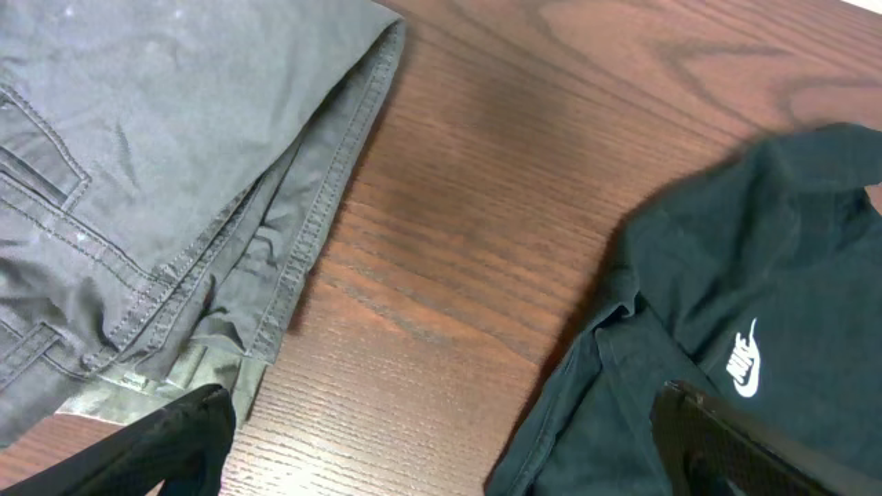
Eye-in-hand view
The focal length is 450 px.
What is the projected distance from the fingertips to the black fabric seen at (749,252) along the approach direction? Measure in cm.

approx. 19.5 cm

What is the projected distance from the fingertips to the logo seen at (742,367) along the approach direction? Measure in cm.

approx. 15.4 cm

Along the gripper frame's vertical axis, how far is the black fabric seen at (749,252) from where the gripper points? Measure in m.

0.061 m down

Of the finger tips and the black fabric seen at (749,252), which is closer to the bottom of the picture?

the finger tips

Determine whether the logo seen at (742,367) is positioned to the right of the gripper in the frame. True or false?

true

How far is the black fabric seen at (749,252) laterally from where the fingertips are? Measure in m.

0.203 m to the right

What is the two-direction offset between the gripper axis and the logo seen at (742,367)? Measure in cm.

19.3 cm to the right / 12.3 cm down

